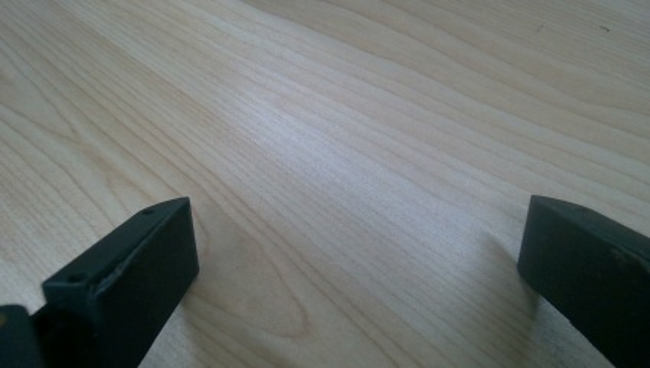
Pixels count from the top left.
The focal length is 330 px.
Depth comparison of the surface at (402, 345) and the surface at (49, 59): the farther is the surface at (49, 59).
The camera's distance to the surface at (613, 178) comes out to 12 cm.
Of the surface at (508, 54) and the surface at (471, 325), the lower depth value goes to the surface at (471, 325).
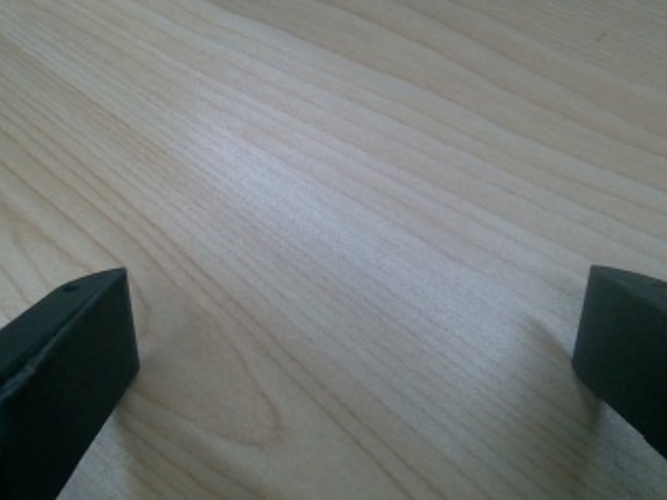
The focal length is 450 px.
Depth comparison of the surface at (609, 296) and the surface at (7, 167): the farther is the surface at (7, 167).
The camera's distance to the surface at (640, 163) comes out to 14 cm.
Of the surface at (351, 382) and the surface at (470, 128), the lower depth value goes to the surface at (351, 382).
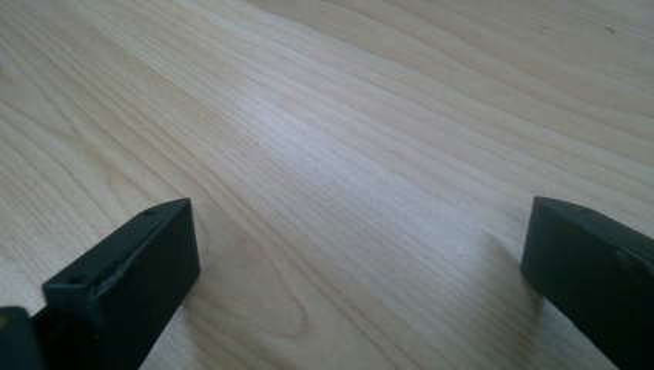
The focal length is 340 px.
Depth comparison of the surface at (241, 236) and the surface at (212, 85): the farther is the surface at (212, 85).
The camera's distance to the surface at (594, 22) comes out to 16 cm.
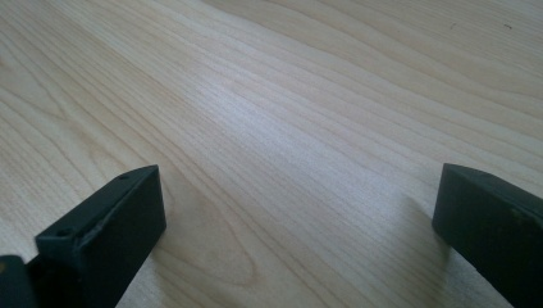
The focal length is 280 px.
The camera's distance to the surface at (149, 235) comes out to 8 cm.
